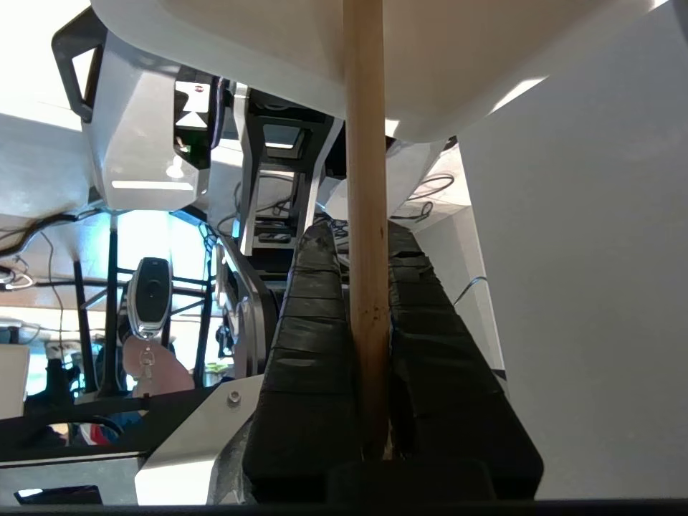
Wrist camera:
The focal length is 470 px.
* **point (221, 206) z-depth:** 1.372 meters.
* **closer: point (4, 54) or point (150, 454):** Point (150, 454).
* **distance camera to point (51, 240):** 1.487 meters.
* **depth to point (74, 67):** 0.547 meters.
